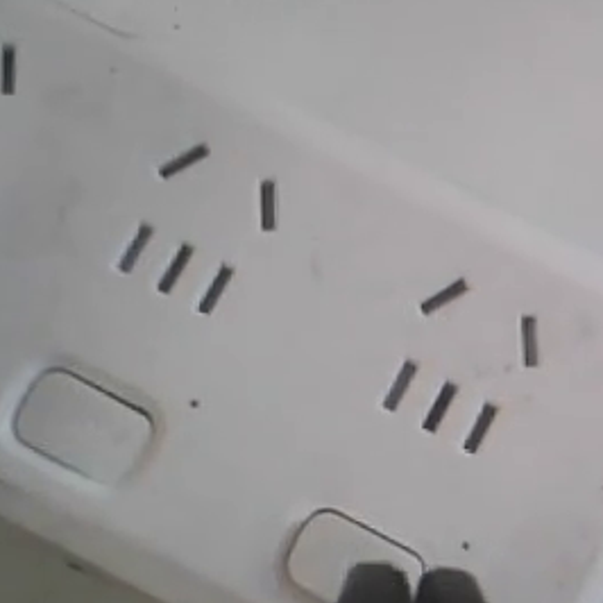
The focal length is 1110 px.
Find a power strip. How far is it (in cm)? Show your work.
Position in the image: (173, 327)
Edges: (28, 527), (237, 99)
Apparent size = sqrt((237 - 28)^2 + (527 - 99)^2) = 476 px
Physical size: about 6.6 cm
Distance from the camera = focal length * physical size / apparent size = 1110 * 6.6 / 476 = 15.4 cm
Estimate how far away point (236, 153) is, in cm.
15.9
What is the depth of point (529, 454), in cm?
15.2
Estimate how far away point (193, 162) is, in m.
0.158
